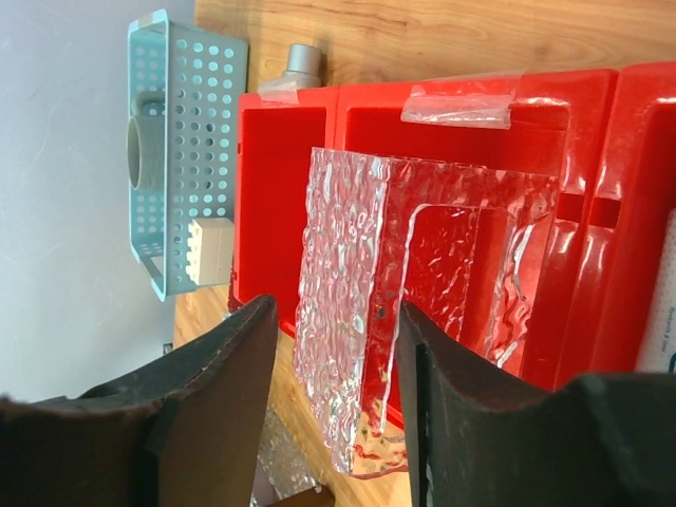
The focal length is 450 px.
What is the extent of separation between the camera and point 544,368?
126 mm

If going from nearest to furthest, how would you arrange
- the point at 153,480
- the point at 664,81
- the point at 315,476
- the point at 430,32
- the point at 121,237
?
the point at 153,480 < the point at 664,81 < the point at 430,32 < the point at 315,476 < the point at 121,237

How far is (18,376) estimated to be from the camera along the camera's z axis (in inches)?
30.64

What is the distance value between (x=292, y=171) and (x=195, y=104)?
0.191 metres

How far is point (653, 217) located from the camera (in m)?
0.105

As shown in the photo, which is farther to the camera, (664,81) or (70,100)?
(70,100)

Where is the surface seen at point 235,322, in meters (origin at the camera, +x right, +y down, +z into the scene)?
(-0.026, 0.017, 0.115)

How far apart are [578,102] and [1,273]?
0.812m

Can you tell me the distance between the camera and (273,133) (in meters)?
0.298

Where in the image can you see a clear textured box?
[406, 275]

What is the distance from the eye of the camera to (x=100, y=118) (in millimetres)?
660

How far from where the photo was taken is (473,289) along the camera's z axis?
0.144 metres

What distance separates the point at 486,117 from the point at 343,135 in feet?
0.255

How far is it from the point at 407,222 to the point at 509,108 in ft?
0.144

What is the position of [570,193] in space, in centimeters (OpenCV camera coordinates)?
(6.0, -1.5, 11.4)

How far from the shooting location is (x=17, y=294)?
716 millimetres

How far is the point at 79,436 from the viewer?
4.8cm

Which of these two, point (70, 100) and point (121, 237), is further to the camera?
point (121, 237)
